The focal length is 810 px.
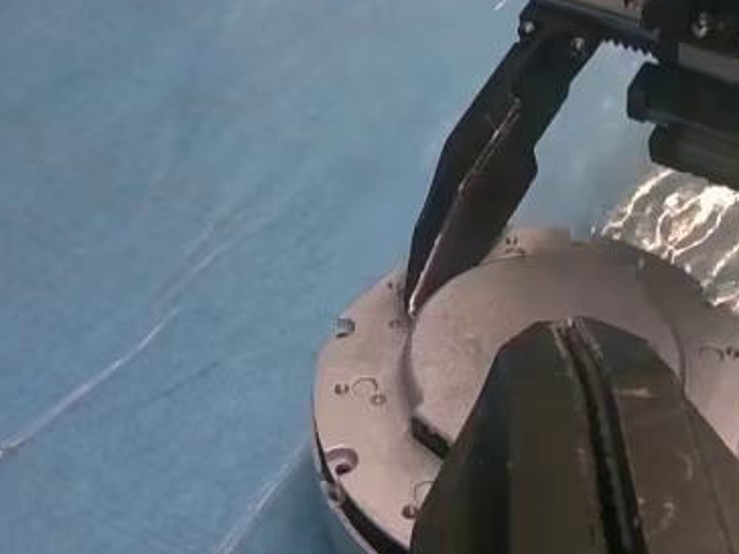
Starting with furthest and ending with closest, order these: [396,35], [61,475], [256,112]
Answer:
[396,35], [256,112], [61,475]

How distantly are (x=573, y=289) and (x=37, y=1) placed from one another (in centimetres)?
28.7

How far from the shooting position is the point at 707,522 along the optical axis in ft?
0.204

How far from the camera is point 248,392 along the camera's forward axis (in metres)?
0.211

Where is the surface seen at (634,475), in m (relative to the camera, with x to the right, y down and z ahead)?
(0.023, 0.017, 0.065)

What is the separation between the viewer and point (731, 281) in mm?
234

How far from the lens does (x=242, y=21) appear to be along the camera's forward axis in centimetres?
34.2

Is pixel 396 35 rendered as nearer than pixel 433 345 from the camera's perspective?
No

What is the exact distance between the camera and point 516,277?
0.172m

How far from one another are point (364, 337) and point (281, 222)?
88 mm

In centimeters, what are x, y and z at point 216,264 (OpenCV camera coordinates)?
(-4.4, -0.3, 24.3)

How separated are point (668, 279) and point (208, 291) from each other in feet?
0.424

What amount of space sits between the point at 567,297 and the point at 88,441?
0.397 feet

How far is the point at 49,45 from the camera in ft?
1.078

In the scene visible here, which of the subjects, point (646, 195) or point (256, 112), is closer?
point (646, 195)

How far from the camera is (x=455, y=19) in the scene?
345mm

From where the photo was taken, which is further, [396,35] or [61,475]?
[396,35]

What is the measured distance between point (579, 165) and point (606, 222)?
0.098 feet

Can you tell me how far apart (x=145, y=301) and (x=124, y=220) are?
0.119ft

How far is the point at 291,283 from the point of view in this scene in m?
0.237

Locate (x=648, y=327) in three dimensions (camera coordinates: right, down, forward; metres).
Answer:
(0.058, 0.011, 0.160)

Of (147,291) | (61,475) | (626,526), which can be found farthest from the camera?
(147,291)

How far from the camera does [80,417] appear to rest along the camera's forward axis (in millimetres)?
208
